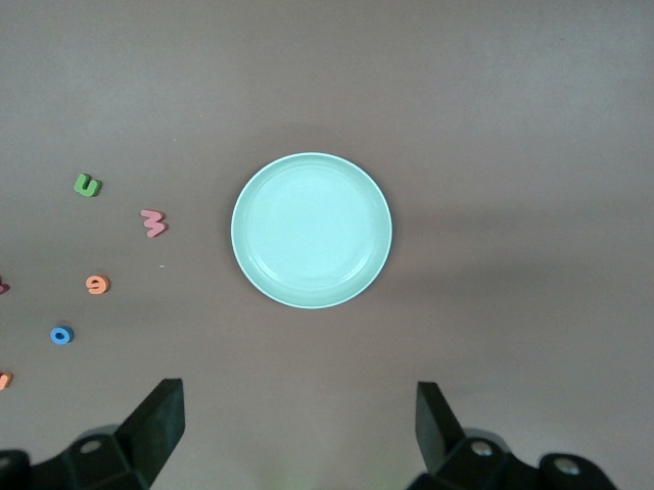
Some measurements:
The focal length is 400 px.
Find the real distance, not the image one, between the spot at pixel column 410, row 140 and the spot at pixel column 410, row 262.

16.0 centimeters.

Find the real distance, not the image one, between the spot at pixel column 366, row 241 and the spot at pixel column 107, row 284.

34.5 centimeters.

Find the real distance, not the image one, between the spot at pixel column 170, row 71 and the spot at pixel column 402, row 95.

27.6 centimeters.

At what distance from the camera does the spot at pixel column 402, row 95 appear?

47.7 centimeters.

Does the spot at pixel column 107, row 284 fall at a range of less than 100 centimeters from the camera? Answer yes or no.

Yes.

